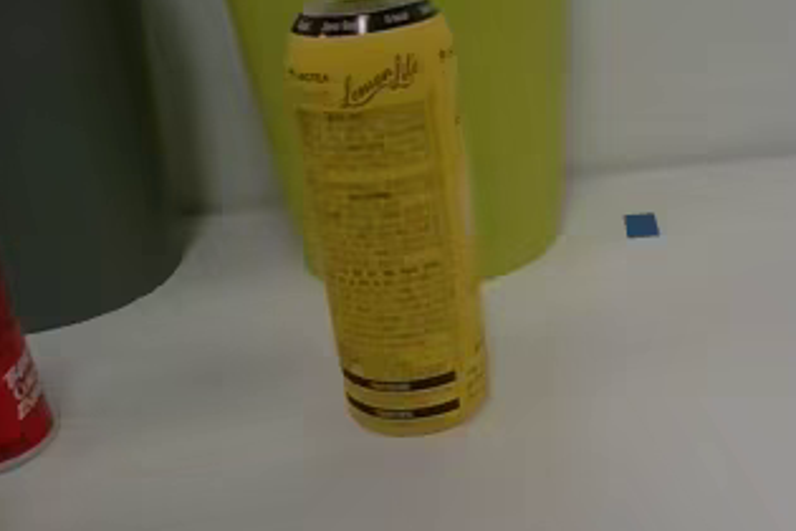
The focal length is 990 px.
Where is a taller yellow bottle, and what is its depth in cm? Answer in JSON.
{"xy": [372, 84], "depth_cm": 34.2}
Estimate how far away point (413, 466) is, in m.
0.399
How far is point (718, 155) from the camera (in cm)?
67.3
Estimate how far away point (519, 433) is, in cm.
41.0
